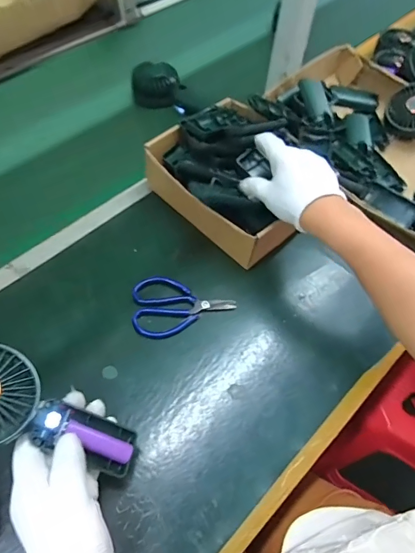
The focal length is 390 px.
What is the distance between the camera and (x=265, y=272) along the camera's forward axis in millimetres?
536

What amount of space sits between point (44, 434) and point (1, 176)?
0.671m

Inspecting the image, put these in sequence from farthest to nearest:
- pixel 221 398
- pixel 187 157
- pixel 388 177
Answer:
pixel 388 177 > pixel 187 157 > pixel 221 398

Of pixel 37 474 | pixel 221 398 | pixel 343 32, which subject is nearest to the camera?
pixel 37 474

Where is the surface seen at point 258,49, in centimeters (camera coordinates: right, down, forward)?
(9.3, -42.2, 78.4)

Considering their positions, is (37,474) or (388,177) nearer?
(37,474)

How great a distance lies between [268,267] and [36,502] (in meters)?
0.383

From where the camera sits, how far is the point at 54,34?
34.32 inches

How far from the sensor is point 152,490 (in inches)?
14.69

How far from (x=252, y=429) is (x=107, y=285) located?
0.253 m

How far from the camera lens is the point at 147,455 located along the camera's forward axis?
1.278ft

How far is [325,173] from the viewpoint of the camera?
46.8 cm

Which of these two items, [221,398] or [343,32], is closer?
[221,398]

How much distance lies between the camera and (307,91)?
2.147 ft

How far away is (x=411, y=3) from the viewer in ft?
5.438

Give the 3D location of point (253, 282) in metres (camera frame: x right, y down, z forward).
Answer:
(0.061, 0.011, 0.526)

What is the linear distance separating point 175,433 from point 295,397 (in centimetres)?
14.3

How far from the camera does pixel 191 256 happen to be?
53.4 centimetres

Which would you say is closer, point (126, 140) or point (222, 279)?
point (222, 279)

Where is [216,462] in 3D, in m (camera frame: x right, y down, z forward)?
(0.009, 0.198, 0.395)

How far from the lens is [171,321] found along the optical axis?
0.479 metres

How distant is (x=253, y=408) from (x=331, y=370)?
0.376 feet

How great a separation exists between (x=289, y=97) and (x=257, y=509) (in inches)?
23.79
